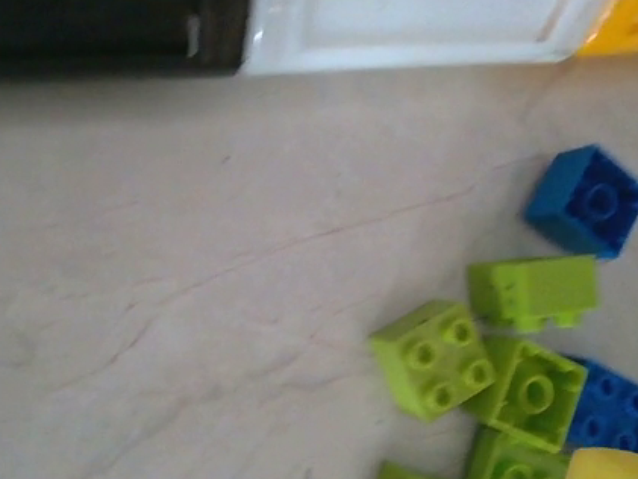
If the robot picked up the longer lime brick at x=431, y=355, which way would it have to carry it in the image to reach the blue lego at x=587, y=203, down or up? up
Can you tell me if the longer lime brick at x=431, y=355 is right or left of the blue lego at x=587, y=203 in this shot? left
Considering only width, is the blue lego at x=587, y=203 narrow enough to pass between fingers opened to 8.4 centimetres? yep
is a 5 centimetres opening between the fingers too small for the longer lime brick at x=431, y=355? nope
